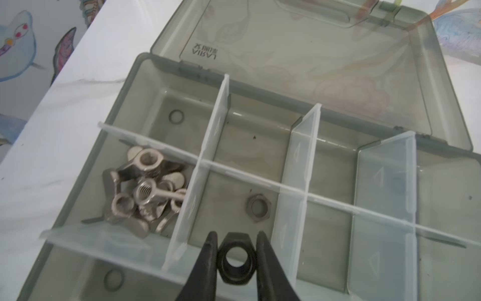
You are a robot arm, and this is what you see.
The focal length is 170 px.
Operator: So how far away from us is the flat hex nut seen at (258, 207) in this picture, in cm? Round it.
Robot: Roughly 16 cm
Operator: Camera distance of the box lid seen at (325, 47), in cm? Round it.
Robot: Roughly 21 cm
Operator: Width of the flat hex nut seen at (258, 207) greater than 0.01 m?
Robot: Yes
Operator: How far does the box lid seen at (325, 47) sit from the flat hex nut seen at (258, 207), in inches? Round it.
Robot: Roughly 8 in
